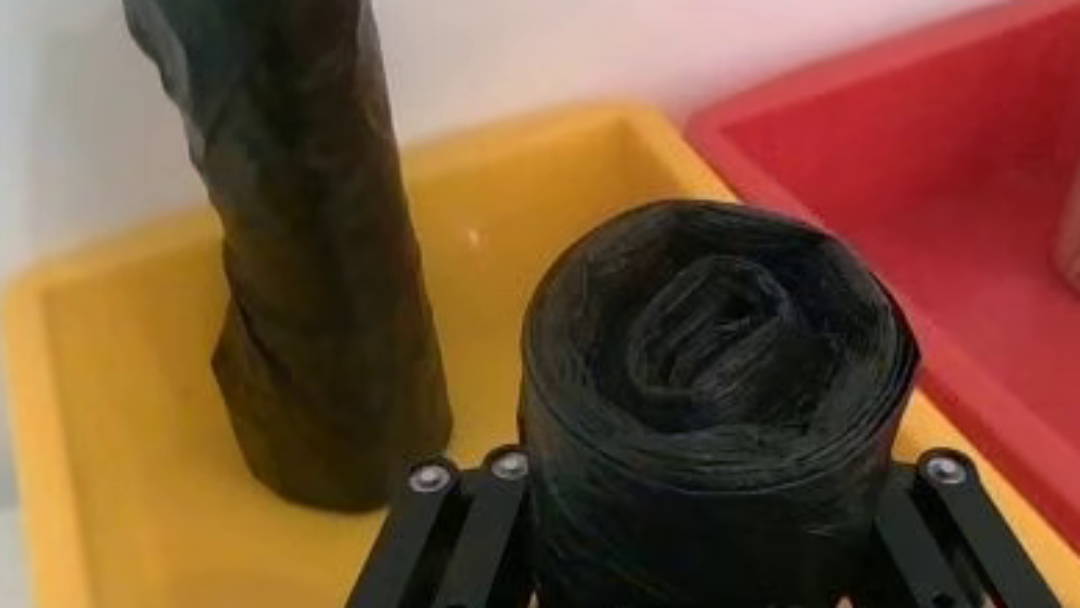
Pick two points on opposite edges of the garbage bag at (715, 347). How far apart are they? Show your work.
Actual size: about 4.9 cm
Edge pixels: (710, 204), (726, 604)
Apparent size = sqrt((726 - 710)^2 + (604 - 204)^2) = 400 px
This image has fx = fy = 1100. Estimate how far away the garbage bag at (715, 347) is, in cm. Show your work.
Distance from the camera = focal length * actual size / apparent size = 1100 * 4.9 / 400 = 13.5 cm
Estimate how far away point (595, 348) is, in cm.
12.7
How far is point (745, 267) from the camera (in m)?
0.137
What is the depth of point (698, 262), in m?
0.137
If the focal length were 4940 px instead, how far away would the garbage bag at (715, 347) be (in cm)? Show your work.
Distance from the camera = focal length * actual size / apparent size = 4940 * 4.9 / 400 = 60.5 cm
